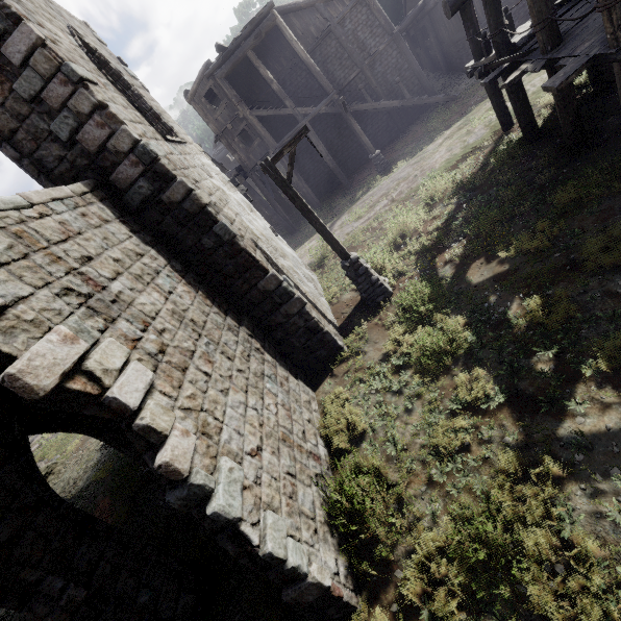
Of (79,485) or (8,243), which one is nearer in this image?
(8,243)

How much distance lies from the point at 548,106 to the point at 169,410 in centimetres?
1586

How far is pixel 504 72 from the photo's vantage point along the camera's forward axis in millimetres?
9353

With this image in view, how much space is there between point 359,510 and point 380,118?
2391 cm

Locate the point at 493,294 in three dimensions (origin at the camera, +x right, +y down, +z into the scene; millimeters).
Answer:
(4198, -375, 7781)

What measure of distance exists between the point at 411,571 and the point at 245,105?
23010 millimetres

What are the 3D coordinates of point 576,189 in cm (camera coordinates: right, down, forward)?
(648, -296, 827)

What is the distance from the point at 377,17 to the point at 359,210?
44.4ft

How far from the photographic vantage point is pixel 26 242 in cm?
414

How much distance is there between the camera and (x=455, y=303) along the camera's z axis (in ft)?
26.8

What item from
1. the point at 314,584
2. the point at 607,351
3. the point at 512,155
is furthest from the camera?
the point at 512,155

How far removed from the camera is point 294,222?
2491cm

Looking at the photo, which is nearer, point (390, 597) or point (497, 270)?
point (390, 597)

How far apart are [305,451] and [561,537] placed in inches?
152

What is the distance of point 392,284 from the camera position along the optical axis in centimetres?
1081

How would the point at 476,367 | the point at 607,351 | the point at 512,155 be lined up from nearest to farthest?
the point at 607,351 → the point at 476,367 → the point at 512,155

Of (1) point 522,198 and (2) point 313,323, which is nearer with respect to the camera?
(2) point 313,323

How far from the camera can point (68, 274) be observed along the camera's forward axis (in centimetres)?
437

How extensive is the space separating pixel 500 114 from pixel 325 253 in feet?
28.3

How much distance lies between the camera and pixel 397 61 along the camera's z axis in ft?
69.6

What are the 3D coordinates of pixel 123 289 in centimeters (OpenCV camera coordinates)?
(-292, -33, 513)

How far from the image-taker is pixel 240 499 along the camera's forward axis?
4064 millimetres

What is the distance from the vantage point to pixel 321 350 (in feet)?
29.9
